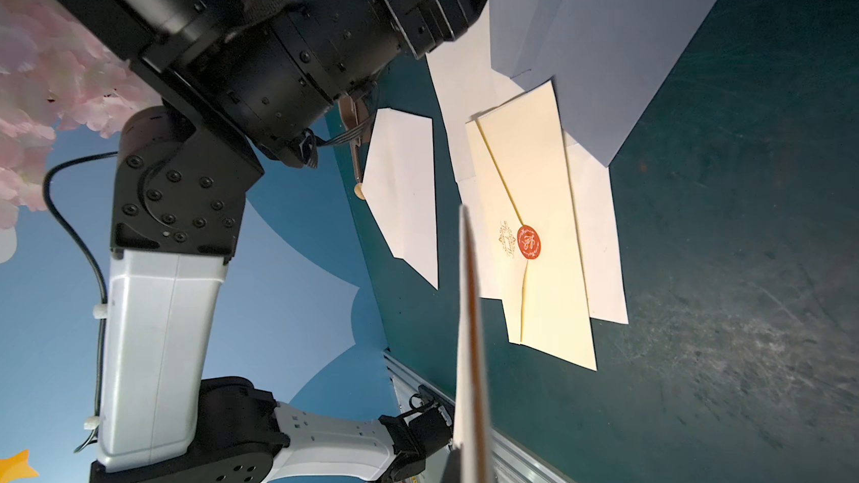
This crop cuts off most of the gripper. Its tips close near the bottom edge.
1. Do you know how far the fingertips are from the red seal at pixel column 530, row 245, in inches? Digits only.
9.4
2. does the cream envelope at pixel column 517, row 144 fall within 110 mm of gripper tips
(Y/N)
N
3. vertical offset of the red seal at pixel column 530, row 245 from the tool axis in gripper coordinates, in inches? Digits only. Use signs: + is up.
-1.1
